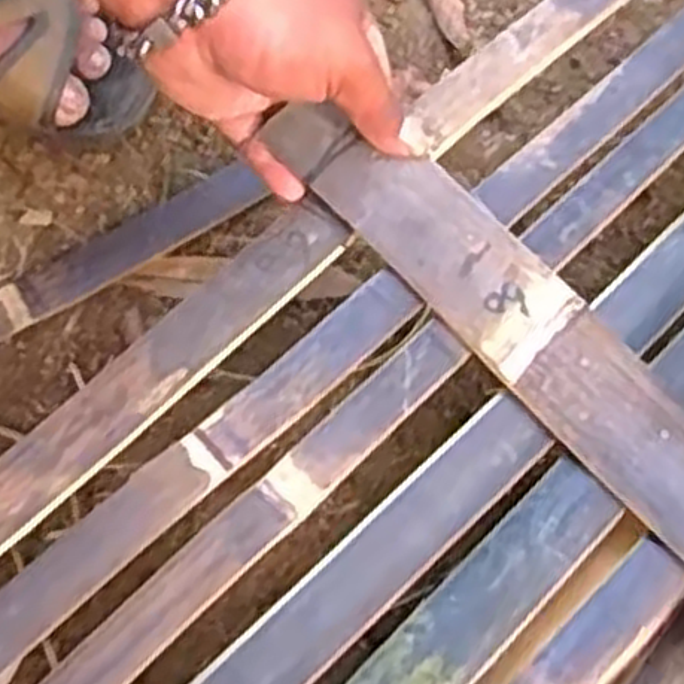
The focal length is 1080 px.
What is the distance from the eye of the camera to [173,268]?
578 millimetres

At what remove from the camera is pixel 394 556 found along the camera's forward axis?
408mm

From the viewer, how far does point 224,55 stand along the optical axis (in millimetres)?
398

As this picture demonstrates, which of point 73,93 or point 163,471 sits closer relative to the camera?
point 163,471

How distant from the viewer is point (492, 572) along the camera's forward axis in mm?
414

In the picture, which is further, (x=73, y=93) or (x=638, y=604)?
(x=73, y=93)

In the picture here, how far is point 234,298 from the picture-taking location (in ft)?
1.430

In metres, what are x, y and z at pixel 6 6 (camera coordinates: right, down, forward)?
(-0.178, -0.178, 0.561)

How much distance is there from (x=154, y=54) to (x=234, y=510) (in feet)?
0.572

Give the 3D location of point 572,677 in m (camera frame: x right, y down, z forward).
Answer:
(0.084, 0.122, 0.404)

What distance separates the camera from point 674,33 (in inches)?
20.56

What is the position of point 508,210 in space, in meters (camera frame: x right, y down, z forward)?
(0.074, -0.058, 0.476)

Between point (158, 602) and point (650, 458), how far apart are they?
0.195 metres

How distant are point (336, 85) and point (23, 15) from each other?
241 mm

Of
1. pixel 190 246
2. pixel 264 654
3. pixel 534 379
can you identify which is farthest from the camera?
pixel 190 246

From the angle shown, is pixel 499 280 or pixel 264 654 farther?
pixel 499 280

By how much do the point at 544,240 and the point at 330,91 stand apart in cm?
12.0

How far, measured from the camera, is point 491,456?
1.408 ft

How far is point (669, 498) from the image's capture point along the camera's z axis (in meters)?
0.421

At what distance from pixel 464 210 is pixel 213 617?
0.716 ft

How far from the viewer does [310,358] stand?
0.433 meters

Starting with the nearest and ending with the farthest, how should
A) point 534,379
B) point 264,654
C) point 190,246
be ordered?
point 264,654 < point 534,379 < point 190,246

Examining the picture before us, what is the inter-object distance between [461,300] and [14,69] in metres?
0.289
